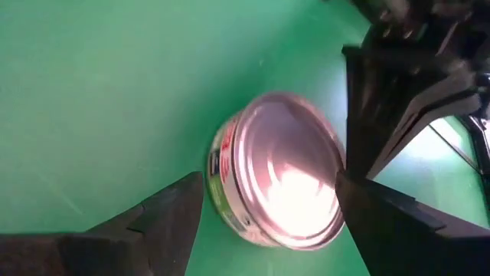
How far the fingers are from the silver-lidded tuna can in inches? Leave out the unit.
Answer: 1.0
